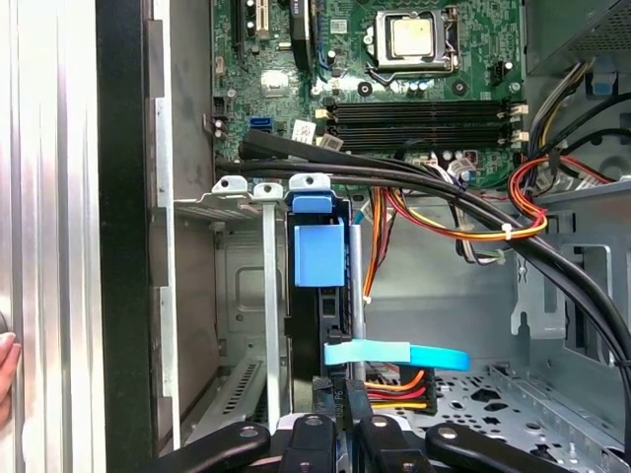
What's the straight distance from the spot at <417, 367> over to the spot at <245, 77>? I need it in inches. Just the number. Answer: 9.9
How much further from the lens than the spot at <251, 433> is the spot at <185, 176>? I need it in inches. Just the number. Answer: 5.5
Report the depth value at the spot at <578, 449>. I need it in inches. Just the number. Answer: 7.8
The spot at <417, 145> — depth? I need it in inches. Just the number. Answer: 11.7
Camera distance of the spot at <161, 247>? I need it in inches. Just the number. Answer: 6.2
